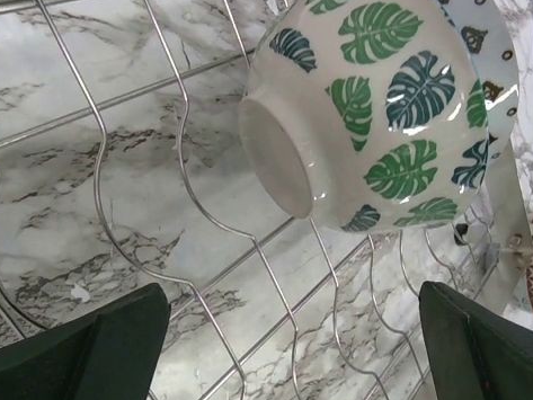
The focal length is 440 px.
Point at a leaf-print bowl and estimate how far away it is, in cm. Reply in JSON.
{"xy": [383, 107], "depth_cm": 13.9}
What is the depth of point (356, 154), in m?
0.148
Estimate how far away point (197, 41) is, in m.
0.238
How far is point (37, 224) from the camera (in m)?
0.183
